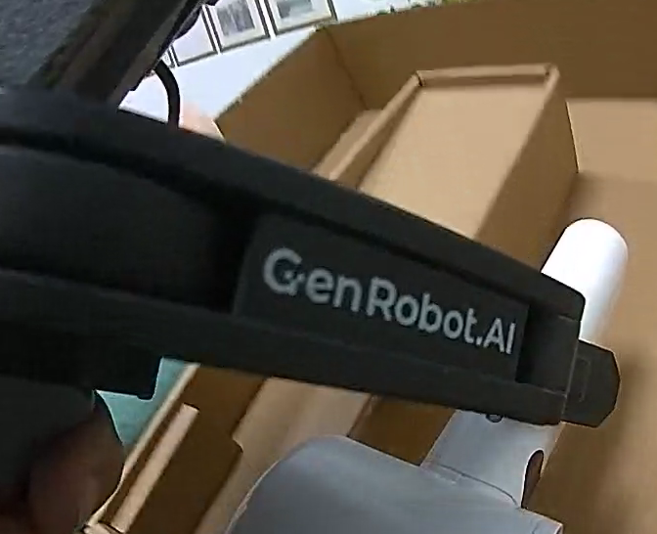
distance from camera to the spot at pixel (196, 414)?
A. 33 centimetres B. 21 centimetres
B
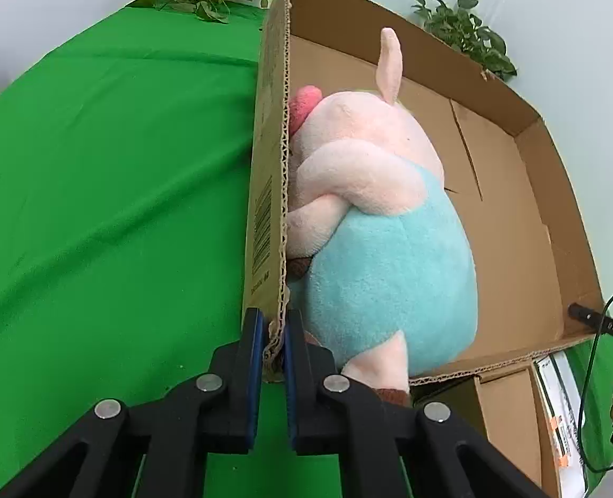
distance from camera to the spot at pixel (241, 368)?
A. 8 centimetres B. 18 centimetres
A
